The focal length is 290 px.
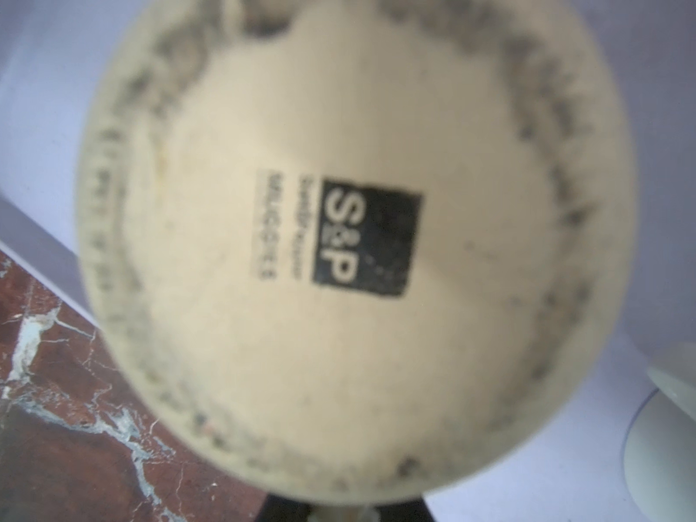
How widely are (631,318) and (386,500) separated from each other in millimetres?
122

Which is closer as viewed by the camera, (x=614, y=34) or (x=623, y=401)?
(x=614, y=34)

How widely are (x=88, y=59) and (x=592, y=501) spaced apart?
0.27 m

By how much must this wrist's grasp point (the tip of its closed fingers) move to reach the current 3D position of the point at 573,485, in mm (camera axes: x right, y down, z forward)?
(105, 43, 40)

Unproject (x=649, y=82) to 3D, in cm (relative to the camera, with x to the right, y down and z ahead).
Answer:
(10.7, -6.0, 10.9)

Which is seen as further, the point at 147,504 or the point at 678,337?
the point at 147,504

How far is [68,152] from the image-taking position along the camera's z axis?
0.381 ft

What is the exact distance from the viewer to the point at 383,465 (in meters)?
0.07

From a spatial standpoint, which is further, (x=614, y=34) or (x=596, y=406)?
(x=596, y=406)

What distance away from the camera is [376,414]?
0.06 metres

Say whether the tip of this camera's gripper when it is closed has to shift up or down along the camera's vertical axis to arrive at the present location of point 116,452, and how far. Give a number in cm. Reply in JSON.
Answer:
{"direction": "down", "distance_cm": 3.8}

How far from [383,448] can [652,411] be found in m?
0.14

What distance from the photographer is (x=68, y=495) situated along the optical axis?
5.73 inches

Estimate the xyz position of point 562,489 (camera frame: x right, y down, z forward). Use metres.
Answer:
(0.096, 0.096, 0.134)

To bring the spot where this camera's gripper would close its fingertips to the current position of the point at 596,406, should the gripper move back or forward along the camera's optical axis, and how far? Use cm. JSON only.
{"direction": "forward", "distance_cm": 3.4}

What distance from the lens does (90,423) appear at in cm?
13.9

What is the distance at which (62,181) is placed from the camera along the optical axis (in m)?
0.12

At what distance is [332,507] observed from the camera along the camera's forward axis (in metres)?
0.06

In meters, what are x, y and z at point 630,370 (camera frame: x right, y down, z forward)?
(0.117, 0.042, 0.125)

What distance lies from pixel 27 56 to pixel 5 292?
96 millimetres

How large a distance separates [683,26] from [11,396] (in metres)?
0.31

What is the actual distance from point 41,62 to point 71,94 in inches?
0.59

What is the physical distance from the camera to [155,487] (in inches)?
5.64

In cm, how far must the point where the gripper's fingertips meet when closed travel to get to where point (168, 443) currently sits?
10.0

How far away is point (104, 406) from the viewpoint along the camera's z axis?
137 mm
